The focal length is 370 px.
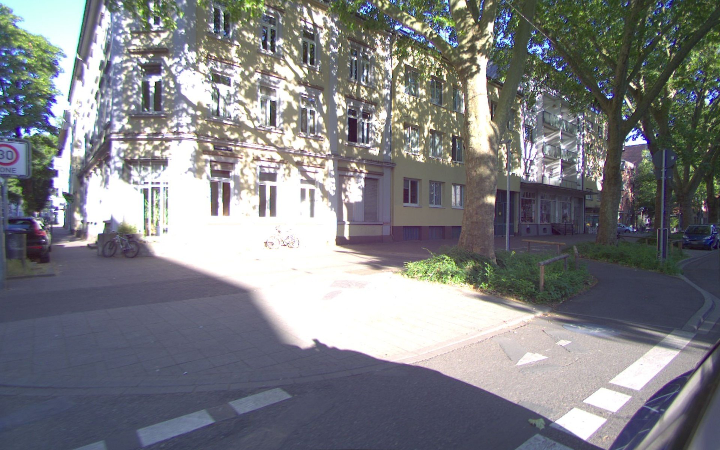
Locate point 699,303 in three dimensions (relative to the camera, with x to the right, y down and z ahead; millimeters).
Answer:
(6354, 1474, 6879)

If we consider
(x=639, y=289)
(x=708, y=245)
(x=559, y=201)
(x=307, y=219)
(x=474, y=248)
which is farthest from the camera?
(x=559, y=201)

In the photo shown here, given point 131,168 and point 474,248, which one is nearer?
point 474,248

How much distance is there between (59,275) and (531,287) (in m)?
11.7

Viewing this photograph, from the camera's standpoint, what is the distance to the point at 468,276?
9213 millimetres

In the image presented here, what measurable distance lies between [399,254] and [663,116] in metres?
22.5

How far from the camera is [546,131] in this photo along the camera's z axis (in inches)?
1563

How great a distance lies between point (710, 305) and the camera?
6.76 meters

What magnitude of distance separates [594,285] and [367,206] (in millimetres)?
14305

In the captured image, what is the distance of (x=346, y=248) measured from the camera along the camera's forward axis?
1791 centimetres

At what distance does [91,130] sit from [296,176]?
14.9 m

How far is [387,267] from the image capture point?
37.6 feet

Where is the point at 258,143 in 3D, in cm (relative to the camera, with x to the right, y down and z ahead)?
(-449, -345, 1728)

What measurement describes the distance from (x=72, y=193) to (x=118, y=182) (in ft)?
79.3

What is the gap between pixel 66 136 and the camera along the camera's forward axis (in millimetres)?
46728

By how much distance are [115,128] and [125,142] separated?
28.7 inches

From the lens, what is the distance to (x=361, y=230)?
21603 millimetres

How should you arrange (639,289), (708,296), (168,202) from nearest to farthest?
1. (708,296)
2. (639,289)
3. (168,202)

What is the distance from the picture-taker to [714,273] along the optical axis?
37.1 feet

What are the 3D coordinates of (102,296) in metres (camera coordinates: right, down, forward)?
(-4.83, 1.40, 7.13)

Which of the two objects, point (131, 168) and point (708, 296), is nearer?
point (708, 296)

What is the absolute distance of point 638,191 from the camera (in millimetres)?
79989
